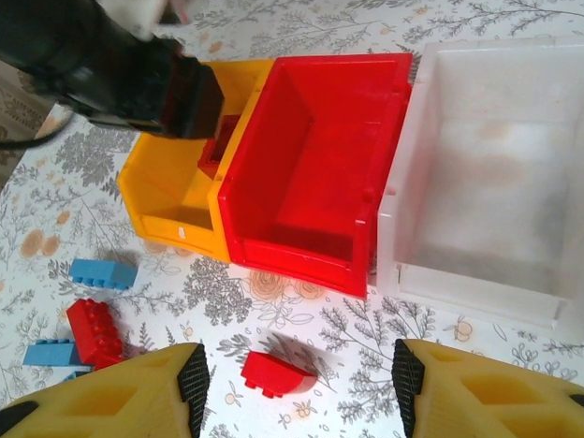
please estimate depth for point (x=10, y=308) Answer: 447mm
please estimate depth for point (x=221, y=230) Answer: 299mm
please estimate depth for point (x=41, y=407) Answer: 62mm
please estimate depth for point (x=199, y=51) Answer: 511mm
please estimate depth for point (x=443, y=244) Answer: 280mm
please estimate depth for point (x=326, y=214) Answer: 328mm
